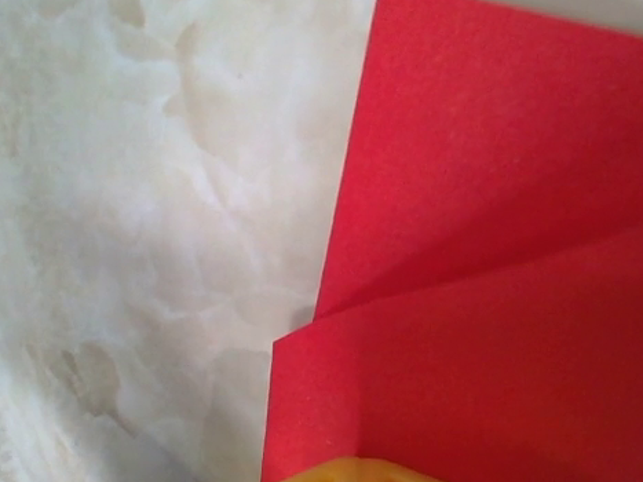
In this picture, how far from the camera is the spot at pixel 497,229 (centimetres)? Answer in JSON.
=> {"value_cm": 6.3}
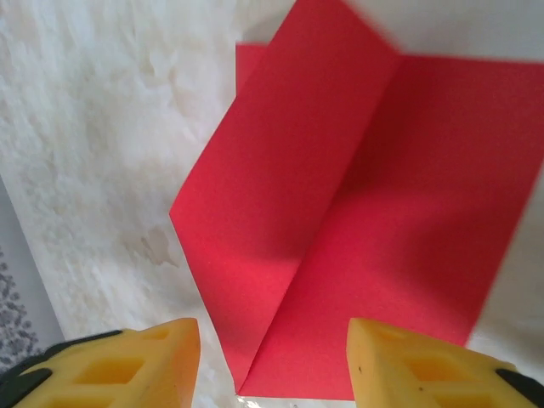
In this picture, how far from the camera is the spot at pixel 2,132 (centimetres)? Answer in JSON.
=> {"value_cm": 42.8}
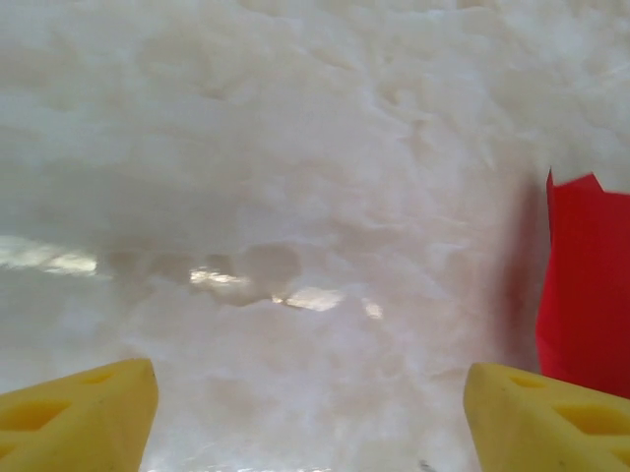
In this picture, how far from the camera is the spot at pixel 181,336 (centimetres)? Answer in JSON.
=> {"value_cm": 15.1}
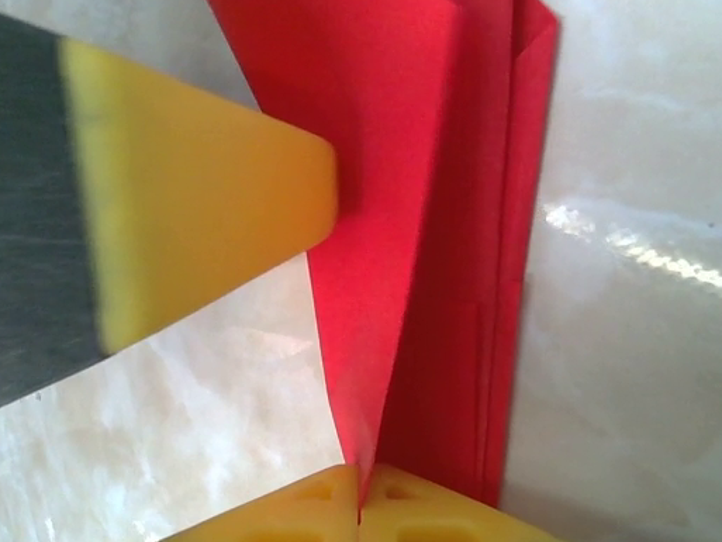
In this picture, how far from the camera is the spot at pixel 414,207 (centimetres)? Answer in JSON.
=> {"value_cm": 8.6}
